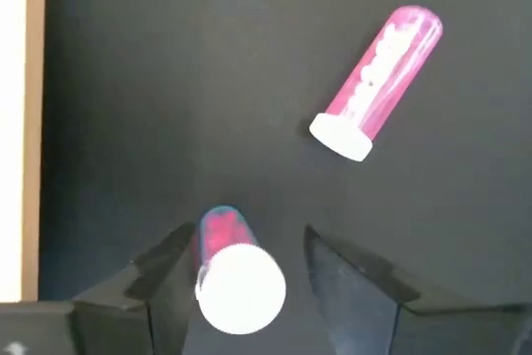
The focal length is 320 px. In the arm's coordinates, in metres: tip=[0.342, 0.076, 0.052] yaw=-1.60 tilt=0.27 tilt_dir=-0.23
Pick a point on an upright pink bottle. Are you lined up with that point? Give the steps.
Upright pink bottle: at (235, 276)
Where the gripper would land: (252, 236)
Gap right in the picture ≈ -0.008 m
Gap up in the picture ≈ -0.007 m
Picture right, in the arm's axes = (cos(yaw), sin(yaw)) = (cos(-1.60), sin(-1.60)) = (-0.029, -1.000)
Picture up, in the arm's axes = (-sin(yaw), cos(yaw)) = (1.000, -0.029)
Move = gap right * picture right + gap up * picture up = -0.008 * (-0.029, -1.000) + (-0.007) * (1.000, -0.029) = (-0.007, 0.008) m
Goal = tip + move = (0.342, 0.076) + (-0.007, 0.008) = (0.335, 0.084) m
Length of the move = sqrt((-0.007)^2 + 0.008^2) = 0.011 m
Lined up (within 0.02 m)? 0.011 < 0.02, so yes
